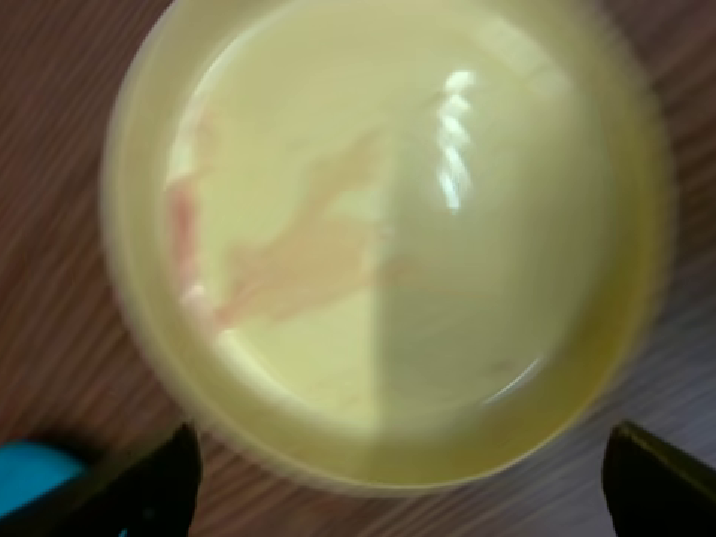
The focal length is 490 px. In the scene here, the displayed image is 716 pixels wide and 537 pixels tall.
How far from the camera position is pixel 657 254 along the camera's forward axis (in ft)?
0.488

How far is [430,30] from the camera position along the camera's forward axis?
149 mm

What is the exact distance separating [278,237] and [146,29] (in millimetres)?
98

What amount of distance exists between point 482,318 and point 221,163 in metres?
0.108

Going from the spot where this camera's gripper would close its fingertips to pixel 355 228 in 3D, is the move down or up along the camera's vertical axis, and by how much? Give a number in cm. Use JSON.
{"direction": "up", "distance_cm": 4.8}

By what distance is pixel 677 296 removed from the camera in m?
0.150

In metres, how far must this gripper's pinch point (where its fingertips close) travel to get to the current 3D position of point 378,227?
0.088

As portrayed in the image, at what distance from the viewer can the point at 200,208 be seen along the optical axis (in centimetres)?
18.1

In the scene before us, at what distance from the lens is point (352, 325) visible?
0.177 meters

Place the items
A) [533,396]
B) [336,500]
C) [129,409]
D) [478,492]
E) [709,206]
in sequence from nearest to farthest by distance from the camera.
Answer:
[709,206] → [533,396] → [478,492] → [336,500] → [129,409]

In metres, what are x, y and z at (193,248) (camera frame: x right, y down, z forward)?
(-0.060, -0.008, 0.185)

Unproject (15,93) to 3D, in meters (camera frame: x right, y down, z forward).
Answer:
(-0.148, -0.076, 0.221)

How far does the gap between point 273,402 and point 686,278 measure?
0.508ft

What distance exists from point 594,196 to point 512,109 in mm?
39

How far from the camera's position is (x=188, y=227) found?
0.184 m

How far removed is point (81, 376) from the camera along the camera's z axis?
25.2 cm

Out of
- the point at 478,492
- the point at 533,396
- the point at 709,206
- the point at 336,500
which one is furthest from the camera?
the point at 336,500

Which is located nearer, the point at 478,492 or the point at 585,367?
the point at 585,367

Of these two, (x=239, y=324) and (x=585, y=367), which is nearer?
(x=585, y=367)

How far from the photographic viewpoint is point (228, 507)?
0.789ft

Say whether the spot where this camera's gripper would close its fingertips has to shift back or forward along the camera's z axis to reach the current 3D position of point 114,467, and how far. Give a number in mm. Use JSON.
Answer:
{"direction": "back", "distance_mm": 21}

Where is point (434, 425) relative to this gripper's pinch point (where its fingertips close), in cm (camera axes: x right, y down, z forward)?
(2.1, 2.5, 8.6)

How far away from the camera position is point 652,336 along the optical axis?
0.156 m

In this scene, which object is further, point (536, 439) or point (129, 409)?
point (129, 409)

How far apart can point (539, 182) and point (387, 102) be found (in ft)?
0.184

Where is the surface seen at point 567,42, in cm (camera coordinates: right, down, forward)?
(6.4, -6.9, 14.2)
